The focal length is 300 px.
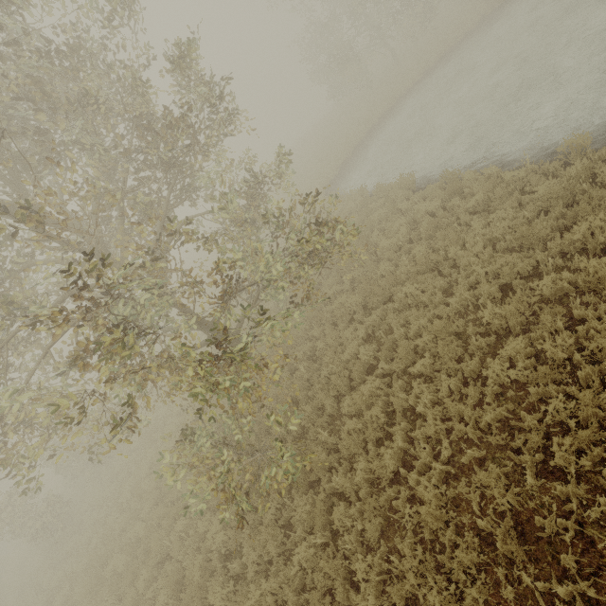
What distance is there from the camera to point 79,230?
505 centimetres

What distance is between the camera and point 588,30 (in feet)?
37.9

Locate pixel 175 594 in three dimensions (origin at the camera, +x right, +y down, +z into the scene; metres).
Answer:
(-3.41, 7.79, 8.10)

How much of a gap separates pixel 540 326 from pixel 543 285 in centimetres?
88

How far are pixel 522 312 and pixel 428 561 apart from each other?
16.6 feet

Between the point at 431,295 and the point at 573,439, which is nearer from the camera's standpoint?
the point at 573,439

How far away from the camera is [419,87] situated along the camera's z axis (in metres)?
20.8

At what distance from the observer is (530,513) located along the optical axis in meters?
4.59

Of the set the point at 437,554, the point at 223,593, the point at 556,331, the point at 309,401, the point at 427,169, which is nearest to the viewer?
the point at 437,554

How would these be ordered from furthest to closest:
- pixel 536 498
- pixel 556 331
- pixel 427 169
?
pixel 427 169 > pixel 556 331 > pixel 536 498

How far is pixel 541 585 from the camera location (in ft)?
13.1

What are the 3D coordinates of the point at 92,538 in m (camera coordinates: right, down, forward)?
(-9.25, 10.33, 13.30)

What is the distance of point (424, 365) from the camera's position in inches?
281

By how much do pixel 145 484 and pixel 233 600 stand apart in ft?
23.6

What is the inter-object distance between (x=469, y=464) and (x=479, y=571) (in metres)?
1.44

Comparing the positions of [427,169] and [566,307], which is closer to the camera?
[566,307]

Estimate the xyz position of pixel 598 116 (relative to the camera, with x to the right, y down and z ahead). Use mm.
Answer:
(8377, -5268, 8578)

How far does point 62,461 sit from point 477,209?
23.8 meters

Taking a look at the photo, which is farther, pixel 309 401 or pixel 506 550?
pixel 309 401

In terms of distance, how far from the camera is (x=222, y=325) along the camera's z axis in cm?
534

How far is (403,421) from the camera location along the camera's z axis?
267 inches

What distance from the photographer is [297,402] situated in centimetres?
974

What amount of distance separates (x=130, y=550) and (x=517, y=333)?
44.8 ft
